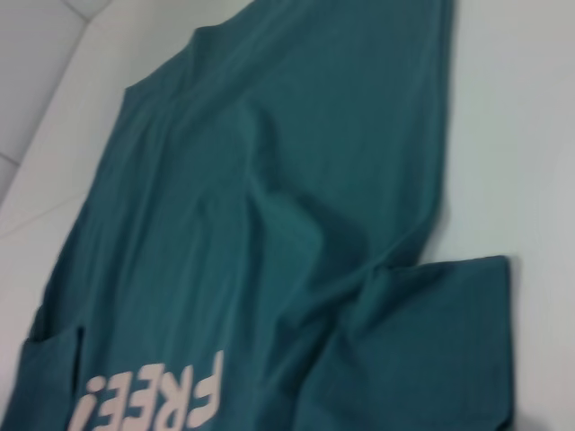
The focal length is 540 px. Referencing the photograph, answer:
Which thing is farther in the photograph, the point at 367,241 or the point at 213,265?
the point at 213,265

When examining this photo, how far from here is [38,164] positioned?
960mm

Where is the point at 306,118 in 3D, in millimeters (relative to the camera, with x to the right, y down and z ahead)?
(12, -86, 466)

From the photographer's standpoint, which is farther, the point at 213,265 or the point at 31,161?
the point at 31,161

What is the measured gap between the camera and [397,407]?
273 millimetres

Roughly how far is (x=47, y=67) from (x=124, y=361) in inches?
36.20

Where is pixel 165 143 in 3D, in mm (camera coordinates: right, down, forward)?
(-146, -87, 628)

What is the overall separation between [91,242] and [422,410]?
46.3 centimetres

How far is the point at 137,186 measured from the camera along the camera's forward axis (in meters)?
0.613

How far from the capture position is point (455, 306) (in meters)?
0.283

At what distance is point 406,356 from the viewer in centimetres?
28.4

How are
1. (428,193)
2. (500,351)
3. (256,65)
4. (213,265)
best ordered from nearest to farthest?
(500,351)
(428,193)
(213,265)
(256,65)

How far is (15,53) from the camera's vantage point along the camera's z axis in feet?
3.670

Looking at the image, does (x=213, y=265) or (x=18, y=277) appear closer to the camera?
(x=213, y=265)

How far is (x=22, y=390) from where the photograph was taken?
52.2cm

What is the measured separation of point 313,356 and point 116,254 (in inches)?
12.00

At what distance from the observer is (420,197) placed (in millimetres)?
333

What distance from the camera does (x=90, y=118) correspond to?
0.897 metres

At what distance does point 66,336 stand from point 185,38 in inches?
18.24

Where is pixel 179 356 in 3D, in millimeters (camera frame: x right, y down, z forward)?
(-85, 104, 410)

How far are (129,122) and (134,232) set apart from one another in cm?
24.1

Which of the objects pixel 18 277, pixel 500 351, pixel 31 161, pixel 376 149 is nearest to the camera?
pixel 500 351

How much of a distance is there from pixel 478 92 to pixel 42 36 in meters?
1.094
